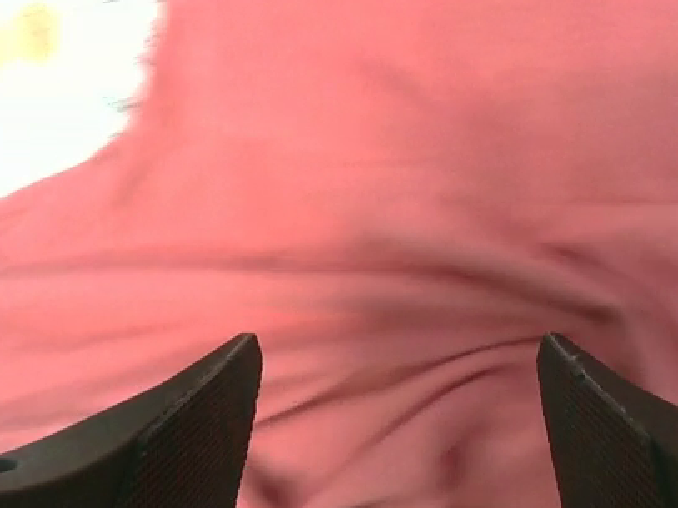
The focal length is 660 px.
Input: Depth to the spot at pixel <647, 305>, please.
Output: 17.1 centimeters.
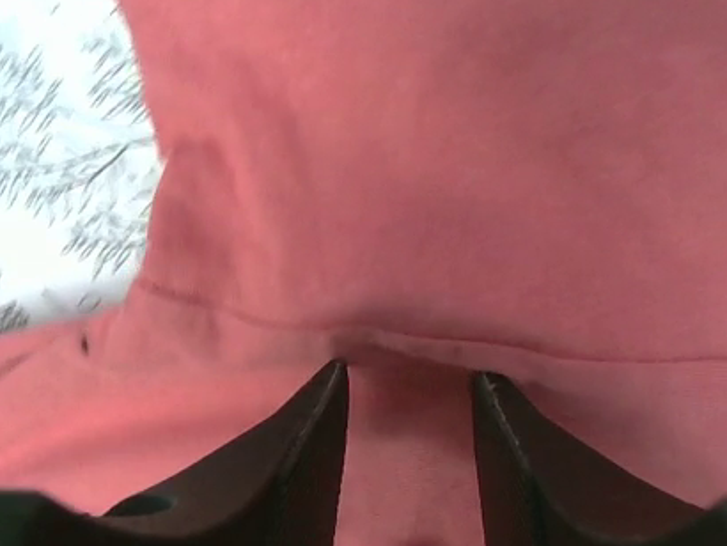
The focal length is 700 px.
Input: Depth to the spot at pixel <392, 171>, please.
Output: 13.9 centimeters.
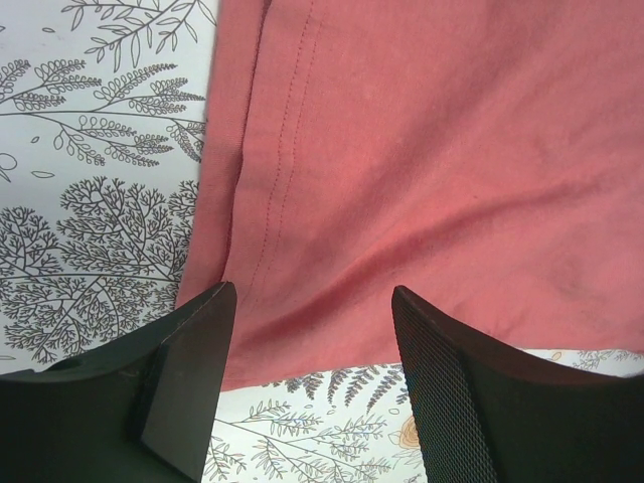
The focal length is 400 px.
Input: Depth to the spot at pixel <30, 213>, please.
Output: 14.0 centimeters.
